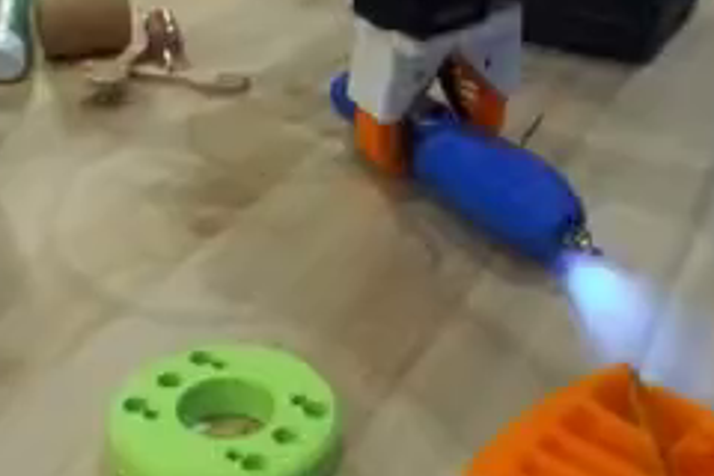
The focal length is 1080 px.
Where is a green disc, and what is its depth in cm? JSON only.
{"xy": [221, 420], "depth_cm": 43.5}
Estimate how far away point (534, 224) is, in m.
0.540
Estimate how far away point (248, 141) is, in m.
0.655
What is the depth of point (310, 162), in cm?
63.5
